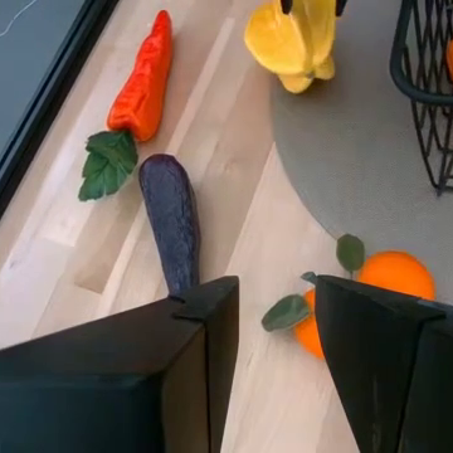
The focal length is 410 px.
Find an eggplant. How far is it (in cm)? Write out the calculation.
Position in the image: (166, 189)
Edges: (152, 229), (196, 217)
Size in pixels = √((196 - 152)² + (229 - 217)²) = 46 px
Physical size ≈ 3.3 cm
Depth = focal length · physical size / size in pixels = 410 · 3.3 / 46 = 29.4 cm
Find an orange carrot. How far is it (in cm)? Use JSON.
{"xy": [136, 112], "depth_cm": 35.1}
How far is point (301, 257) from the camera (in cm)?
29.0
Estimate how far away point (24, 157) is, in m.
0.41
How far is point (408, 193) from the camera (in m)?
0.28
